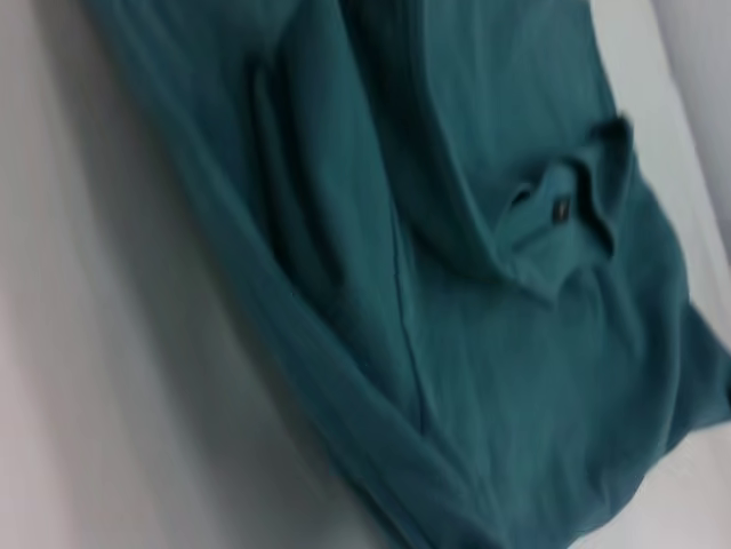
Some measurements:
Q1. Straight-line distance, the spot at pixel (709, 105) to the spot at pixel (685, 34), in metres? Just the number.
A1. 0.096

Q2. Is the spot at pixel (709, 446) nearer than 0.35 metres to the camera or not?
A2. Nope

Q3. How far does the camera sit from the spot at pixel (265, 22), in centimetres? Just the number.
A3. 28.3

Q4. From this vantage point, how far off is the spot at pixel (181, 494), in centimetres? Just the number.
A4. 20.2

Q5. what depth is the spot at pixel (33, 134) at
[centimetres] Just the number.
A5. 19.6

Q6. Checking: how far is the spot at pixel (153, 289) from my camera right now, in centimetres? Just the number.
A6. 21.2

